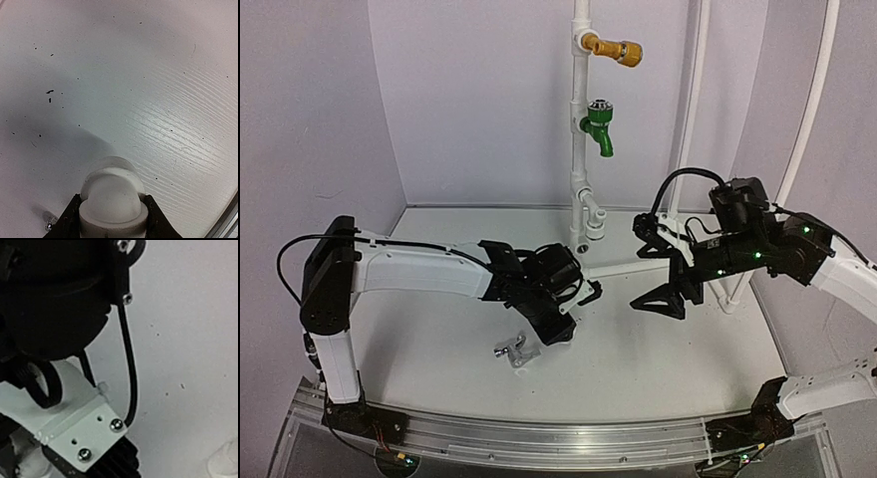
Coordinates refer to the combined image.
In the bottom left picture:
Where along the depth axis is the point at (236, 371), counting from the camera? Answer in a sentence. It's about 0.537 metres away.
How far does the point at (231, 382) lie from the point of view of this shot? Tell me briefly. 0.523 metres from the camera.
The point at (175, 254) is it farther from camera than the point at (102, 288)? yes
Roughly how far is the point at (236, 371) from the point at (231, 382) in the actual scene? Answer in a sentence. It's about 0.022 metres.
Identify whichever of the point at (135, 284) and the point at (125, 266) lies farther from the camera. Answer in a sentence. The point at (135, 284) lies farther out.
